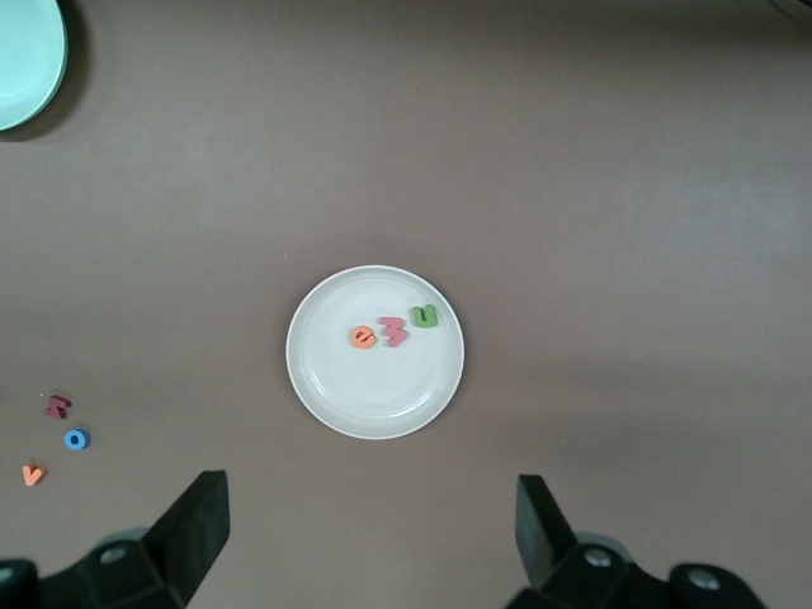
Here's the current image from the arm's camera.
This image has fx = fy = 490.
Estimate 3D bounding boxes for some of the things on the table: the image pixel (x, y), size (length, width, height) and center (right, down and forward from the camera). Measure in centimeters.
- white plate: [381, 391], [19.6, 19.5, 1.6], [-3.5, 5.6, 56.5] cm

